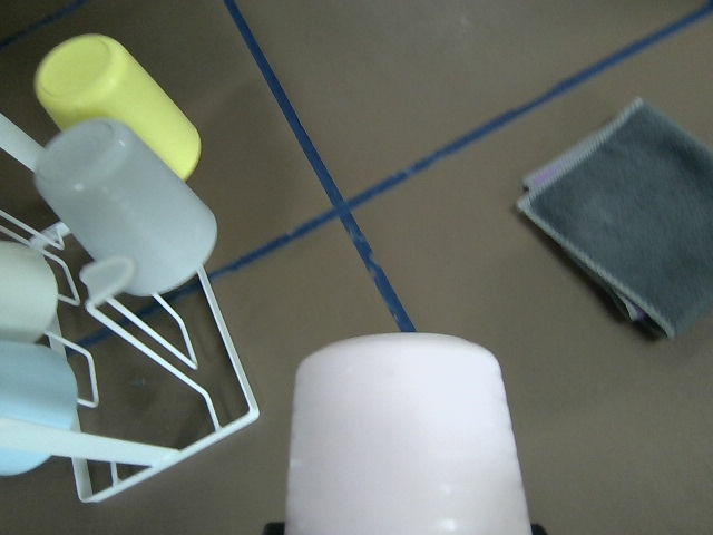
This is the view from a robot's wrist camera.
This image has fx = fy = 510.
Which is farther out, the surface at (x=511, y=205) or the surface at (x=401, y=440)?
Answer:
the surface at (x=511, y=205)
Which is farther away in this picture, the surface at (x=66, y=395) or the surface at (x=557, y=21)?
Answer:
the surface at (x=557, y=21)
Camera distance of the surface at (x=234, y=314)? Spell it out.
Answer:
forty-two centimetres
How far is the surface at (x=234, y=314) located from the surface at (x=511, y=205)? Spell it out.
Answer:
twenty-four centimetres
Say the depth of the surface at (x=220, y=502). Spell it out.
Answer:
thirty-five centimetres
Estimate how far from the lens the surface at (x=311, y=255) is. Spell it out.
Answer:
forty-three centimetres
